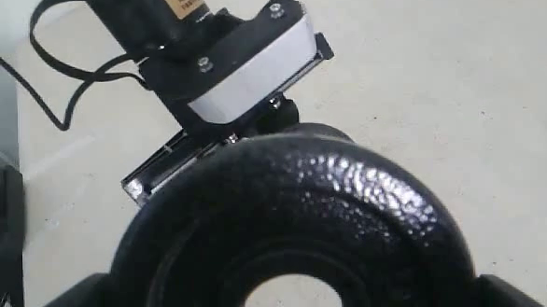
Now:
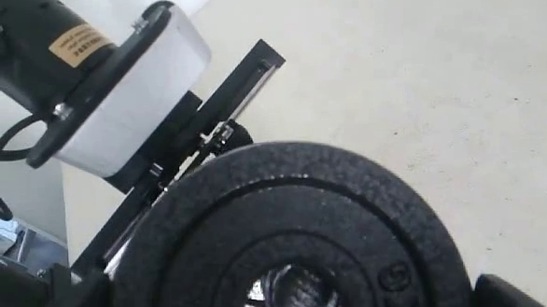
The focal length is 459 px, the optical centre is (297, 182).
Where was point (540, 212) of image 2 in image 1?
[483, 208]
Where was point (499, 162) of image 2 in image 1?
[459, 162]
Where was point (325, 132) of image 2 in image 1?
[310, 100]
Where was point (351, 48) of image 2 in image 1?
[347, 28]
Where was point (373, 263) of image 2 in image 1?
moved
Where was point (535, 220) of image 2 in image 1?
[478, 214]
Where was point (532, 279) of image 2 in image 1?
hidden
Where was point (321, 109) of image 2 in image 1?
[309, 79]
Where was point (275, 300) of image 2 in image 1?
moved
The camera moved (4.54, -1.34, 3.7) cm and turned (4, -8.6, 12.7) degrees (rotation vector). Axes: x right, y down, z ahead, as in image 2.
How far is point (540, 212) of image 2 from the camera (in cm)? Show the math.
Match in image 1: (483, 208)
Lens distortion: small
Without the rotation = (483, 208) rotated by (-4, 8.6, -12.7) degrees = (574, 190)
Parallax in x = 574 − 540 = 34 px
Pixels from centre = 574 − 297 = 277 px
Depth = (focal length × move right − pixels from centre × move ahead) / parallax = (459 × 4.54 − 277 × 3.7) / 34 = (2083.86 − 1024.9) / 34 = 1058.96 / 34 = 31.1 cm
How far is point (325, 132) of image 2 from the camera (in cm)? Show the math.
Match in image 1: (310, 100)
Lens distortion: small
Without the rotation = (310, 100) rotated by (-4, 8.6, -12.7) degrees = (364, 123)
Parallax in x = 364 − 325 = 39 px
Pixels from centre = 364 − 297 = 67 px
Depth = (focal length × move right − pixels from centre × move ahead) / parallax = (459 × 4.54 − 67 × 3.7) / 39 = (2083.86 − 247.9) / 39 = 1835.96 / 39 = 47.1 cm
